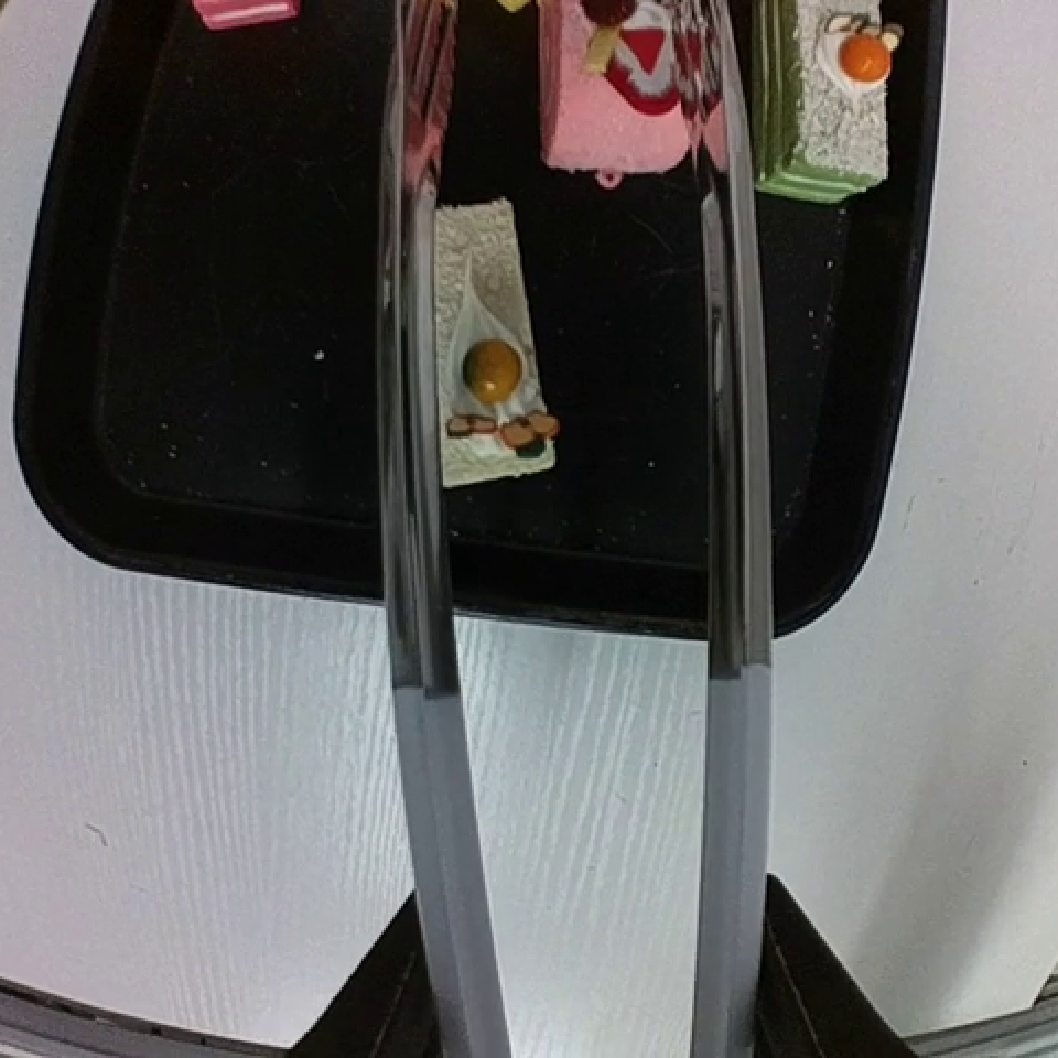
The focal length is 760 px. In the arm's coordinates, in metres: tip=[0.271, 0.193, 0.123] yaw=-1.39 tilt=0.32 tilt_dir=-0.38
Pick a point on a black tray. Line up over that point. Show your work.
Black tray: at (195, 380)
Going straight down, the gripper lands at: (520, 630)
Error right in the image ≈ -0.090 m
Error up in the image ≈ 0.076 m
Image right, in the arm's axes = (cos(yaw), sin(yaw)) = (cos(-1.39), sin(-1.39)) = (0.180, -0.984)
Image up, in the arm's axes = (-sin(yaw), cos(yaw)) = (0.984, 0.180)
Move = error right × image right + error up × image up = -0.090 × (0.180, -0.984) + 0.076 × (0.984, 0.180) = (0.059, 0.102) m
Target = tip + move = (0.271, 0.193) + (0.059, 0.102) = (0.330, 0.295) m
Distance to move = √(0.059² + 0.102²) = 0.118 m
Lined up already (within 0.02 m)? 0.118 ≥ 0.02, so no
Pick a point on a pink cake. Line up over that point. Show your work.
Pink cake: at (611, 122)
Going straight down, the gripper lands at: (520, 630)
Error right in the image ≈ 0.021 m
Error up in the image ≈ 0.131 m
Image right, in the arm's axes = (cos(yaw), sin(yaw)) = (cos(-1.39), sin(-1.39)) = (0.180, -0.984)
Image up, in the arm's axes = (-sin(yaw), cos(yaw)) = (0.984, 0.180)
Move = error right × image right + error up × image up = 0.021 × (0.180, -0.984) + 0.131 × (0.984, 0.180) = (0.133, 0.003) m
Target = tip + move = (0.271, 0.193) + (0.133, 0.003) = (0.404, 0.196) m
Distance to move = √(0.133² + 0.003²) = 0.133 m
Lined up already (within 0.02 m)? 0.133 ≥ 0.02, so no
